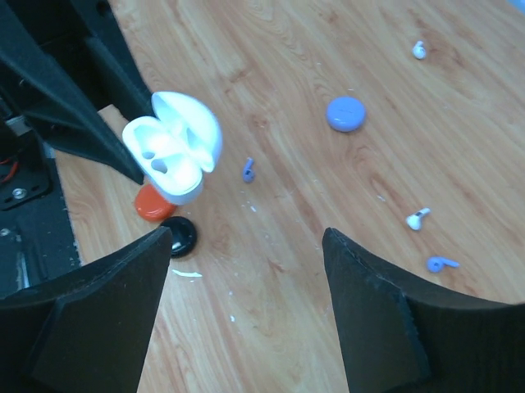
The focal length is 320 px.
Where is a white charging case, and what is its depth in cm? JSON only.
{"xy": [175, 145], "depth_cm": 15.1}
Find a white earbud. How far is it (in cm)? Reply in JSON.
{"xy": [414, 221], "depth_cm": 35.4}
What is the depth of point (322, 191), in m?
0.387
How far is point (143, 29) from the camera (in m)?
0.526
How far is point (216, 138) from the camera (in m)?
0.149
